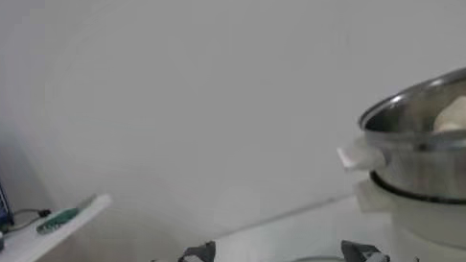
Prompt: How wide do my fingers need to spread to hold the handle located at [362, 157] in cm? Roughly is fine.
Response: About 4 cm.

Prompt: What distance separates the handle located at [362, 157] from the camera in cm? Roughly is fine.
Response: About 37 cm.

